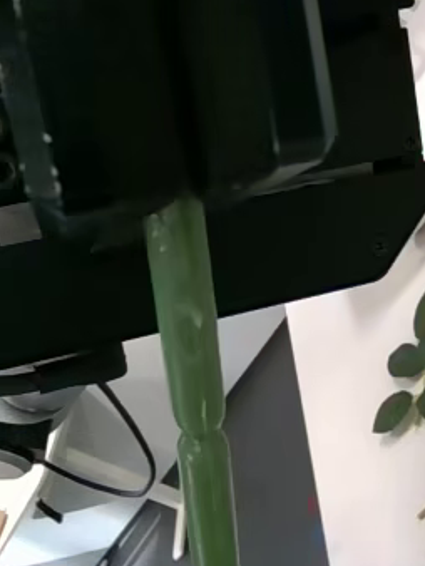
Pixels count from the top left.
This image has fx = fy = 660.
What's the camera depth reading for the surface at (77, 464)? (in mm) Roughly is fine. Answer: 3040 millimeters from the camera.
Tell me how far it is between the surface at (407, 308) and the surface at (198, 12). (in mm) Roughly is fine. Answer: ~565 millimeters
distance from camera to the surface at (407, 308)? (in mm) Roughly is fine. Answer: 600 millimeters from the camera.
